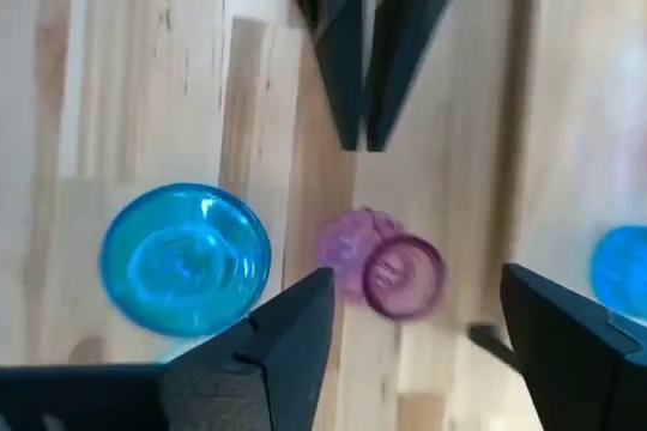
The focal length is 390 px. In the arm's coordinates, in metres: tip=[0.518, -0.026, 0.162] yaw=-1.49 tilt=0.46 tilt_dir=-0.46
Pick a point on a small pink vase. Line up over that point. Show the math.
Small pink vase: at (389, 269)
Going straight down, the gripper lands at: (376, 265)
Error right in the picture ≈ 0.006 m
Error up in the picture ≈ -0.001 m
Picture right, in the arm's axes = (cos(yaw), sin(yaw)) = (cos(-1.49), sin(-1.49)) = (0.081, -0.997)
Picture up, in the arm's axes = (-sin(yaw), cos(yaw)) = (0.997, 0.081)
Move = error right * picture right + error up * picture up = 0.006 * (0.081, -0.997) + (-0.001) * (0.997, 0.081) = (-0.001, -0.006) m
Goal = tip + move = (0.518, -0.026) + (-0.001, -0.006) = (0.517, -0.032) m
Distance to move = sqrt((-0.001)^2 + (-0.006)^2) = 0.006 m
Lined up before moving (within 0.02 m)? 0.006 < 0.02, so yes
